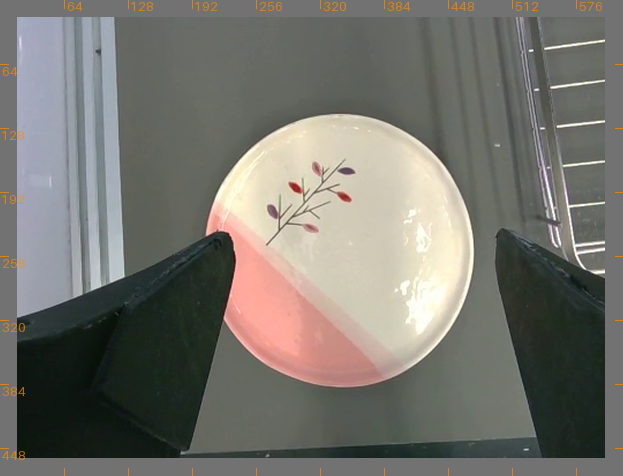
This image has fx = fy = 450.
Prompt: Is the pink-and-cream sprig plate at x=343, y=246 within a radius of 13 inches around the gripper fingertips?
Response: Yep

